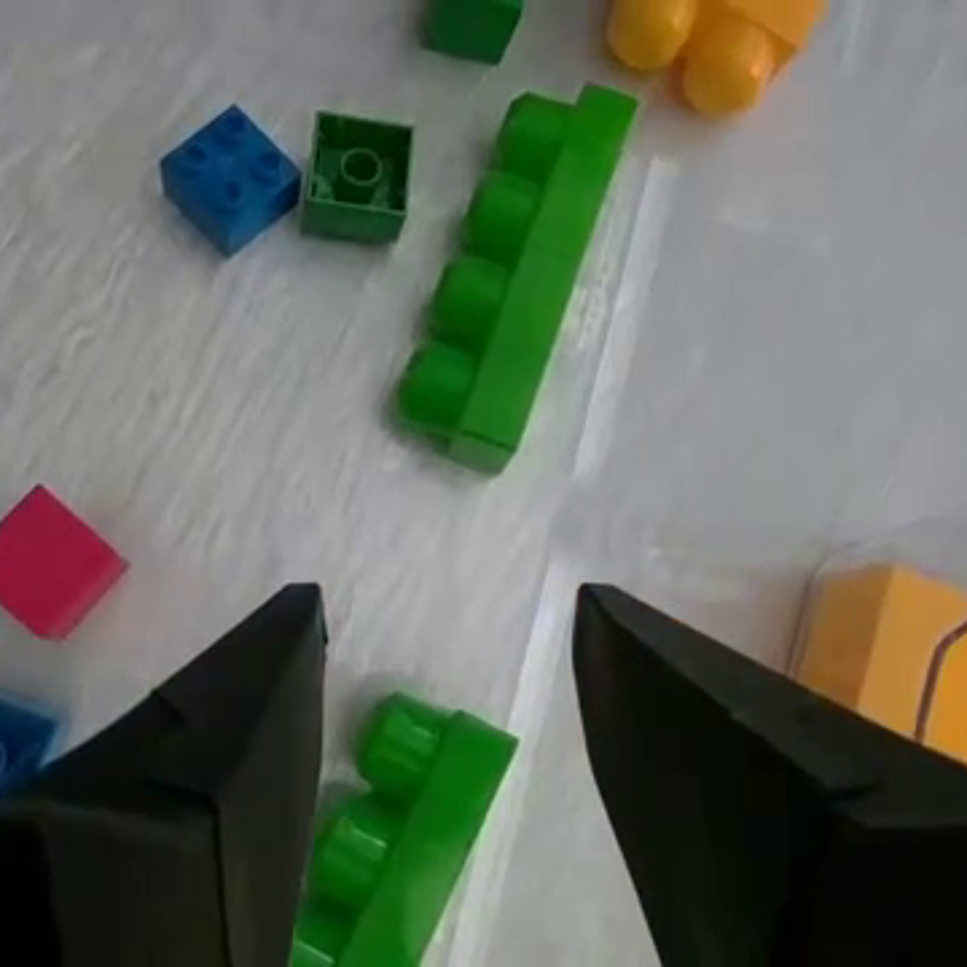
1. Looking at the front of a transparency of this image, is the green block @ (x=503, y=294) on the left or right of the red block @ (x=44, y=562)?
Right.
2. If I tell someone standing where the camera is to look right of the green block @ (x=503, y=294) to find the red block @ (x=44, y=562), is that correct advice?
No.
